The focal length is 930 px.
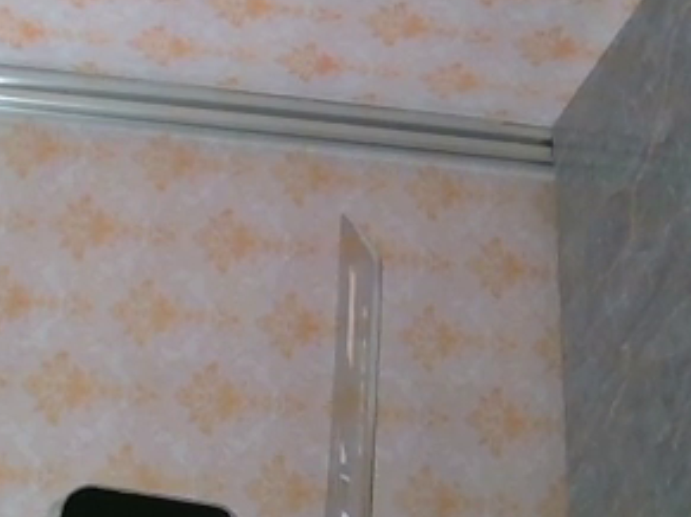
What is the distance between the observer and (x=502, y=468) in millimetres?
780

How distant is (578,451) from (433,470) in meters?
0.133

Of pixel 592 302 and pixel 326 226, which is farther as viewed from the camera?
pixel 326 226

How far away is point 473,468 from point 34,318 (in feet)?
1.276

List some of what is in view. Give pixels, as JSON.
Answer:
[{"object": "credit card", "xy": [357, 392]}]

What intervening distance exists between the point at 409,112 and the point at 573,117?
15.7cm

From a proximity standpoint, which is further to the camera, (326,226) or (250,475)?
(326,226)

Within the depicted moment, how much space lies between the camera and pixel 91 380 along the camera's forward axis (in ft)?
2.522

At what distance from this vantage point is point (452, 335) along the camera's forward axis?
81.8 cm

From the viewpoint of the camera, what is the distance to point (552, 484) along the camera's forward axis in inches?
30.69

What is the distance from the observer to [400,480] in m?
0.768

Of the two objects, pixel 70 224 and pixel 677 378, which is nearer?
pixel 677 378

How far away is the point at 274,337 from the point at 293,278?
0.185ft

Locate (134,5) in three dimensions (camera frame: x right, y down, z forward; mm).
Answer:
(-165, -198, 732)

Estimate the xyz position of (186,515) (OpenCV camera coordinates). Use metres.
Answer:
(-0.037, 0.060, 0.217)

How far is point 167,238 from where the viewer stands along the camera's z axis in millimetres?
819

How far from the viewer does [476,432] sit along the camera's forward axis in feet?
2.591

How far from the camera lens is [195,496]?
2.445 ft
